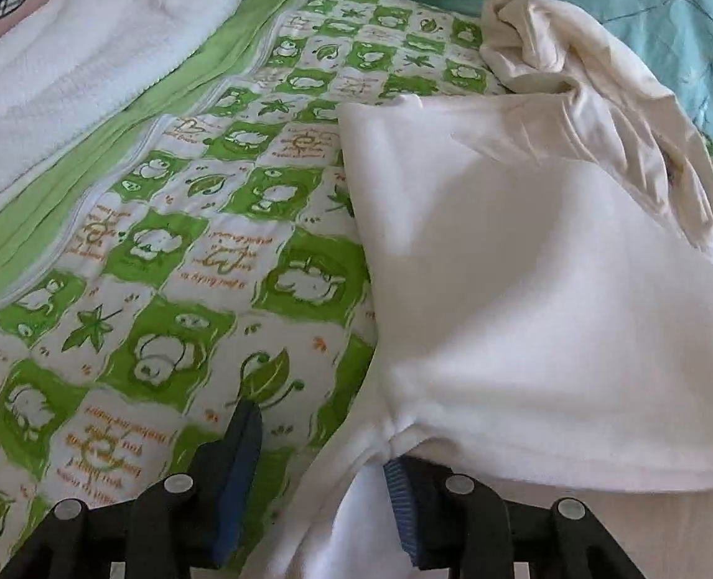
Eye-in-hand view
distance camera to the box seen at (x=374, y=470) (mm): Not in frame
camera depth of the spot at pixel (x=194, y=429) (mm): 118
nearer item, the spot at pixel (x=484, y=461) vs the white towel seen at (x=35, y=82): spot at pixel (x=484, y=461)
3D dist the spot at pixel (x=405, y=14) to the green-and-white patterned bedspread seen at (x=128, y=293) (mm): 394
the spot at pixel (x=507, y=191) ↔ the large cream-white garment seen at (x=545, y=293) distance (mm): 69
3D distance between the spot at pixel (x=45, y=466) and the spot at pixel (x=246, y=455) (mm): 86
